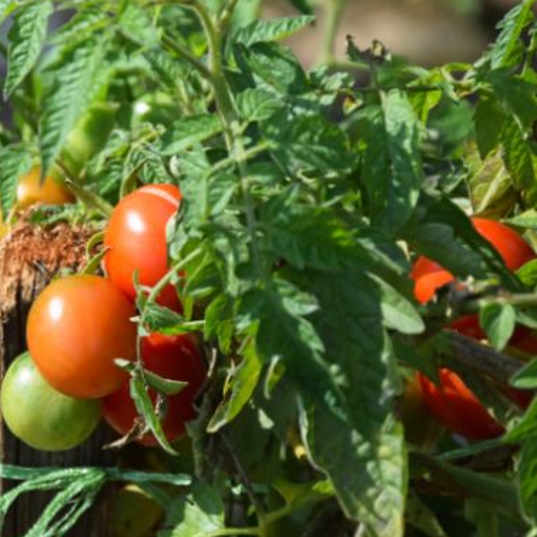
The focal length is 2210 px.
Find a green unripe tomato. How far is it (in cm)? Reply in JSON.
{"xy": [44, 409], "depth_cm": 105.7}
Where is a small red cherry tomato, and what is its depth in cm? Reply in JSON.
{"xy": [141, 240], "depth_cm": 101.1}
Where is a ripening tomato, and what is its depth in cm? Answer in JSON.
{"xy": [81, 335], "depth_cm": 101.7}
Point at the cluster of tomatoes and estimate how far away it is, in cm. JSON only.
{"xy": [104, 336], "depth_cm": 102.1}
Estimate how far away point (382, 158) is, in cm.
98.3
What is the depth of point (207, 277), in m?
0.954
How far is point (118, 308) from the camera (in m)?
1.034
